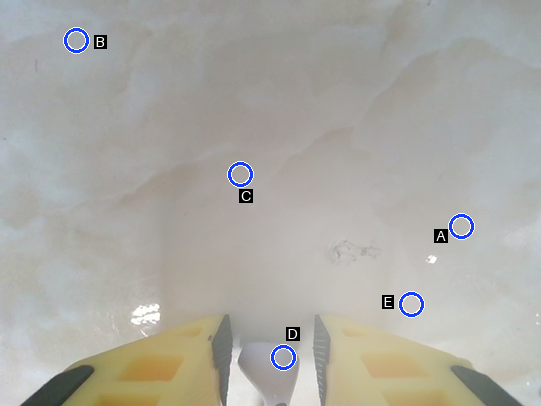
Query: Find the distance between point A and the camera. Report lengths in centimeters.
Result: 8.5
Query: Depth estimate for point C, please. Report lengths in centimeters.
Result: 8.0
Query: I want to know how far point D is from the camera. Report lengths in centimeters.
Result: 8.8
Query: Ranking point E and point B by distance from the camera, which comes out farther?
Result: point E
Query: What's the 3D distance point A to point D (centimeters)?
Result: 5.8
